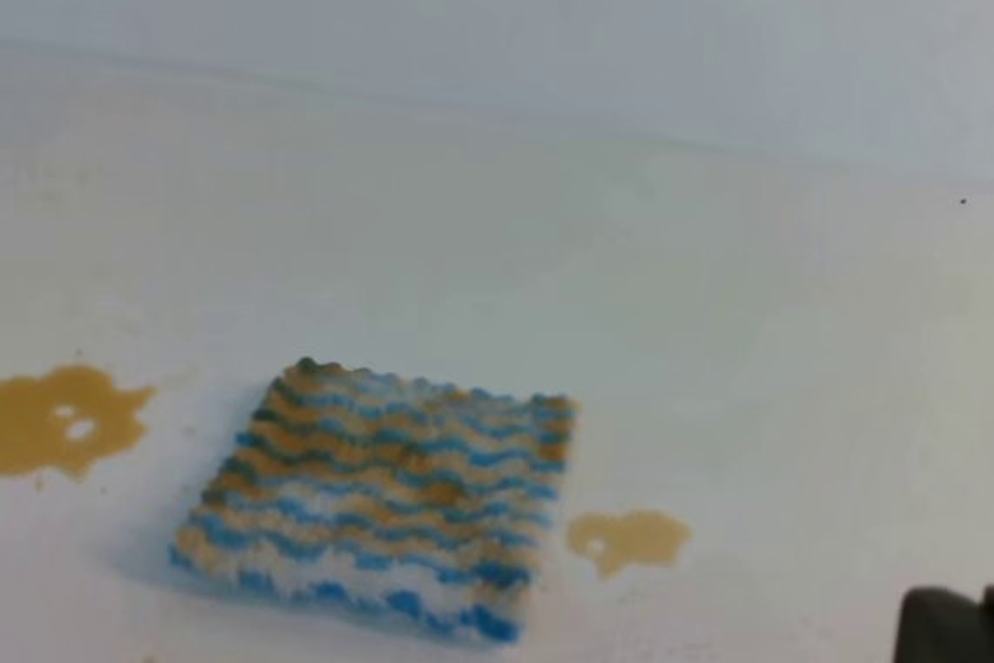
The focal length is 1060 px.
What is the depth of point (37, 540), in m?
0.305
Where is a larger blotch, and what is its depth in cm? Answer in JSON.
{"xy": [68, 420], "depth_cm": 34.7}
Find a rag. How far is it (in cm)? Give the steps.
Position in the image: (380, 495)
Opposite edges: (228, 455), (547, 527)
Size in pixels = √((547 - 228)² + (527 - 455)²) = 327 px
True size ≈ 10.3 cm
Distance = focal length × true size / size in pixels = 1060 × 10.3 / 327 = 33.4 cm
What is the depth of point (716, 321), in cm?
43.8
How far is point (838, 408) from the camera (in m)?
0.402
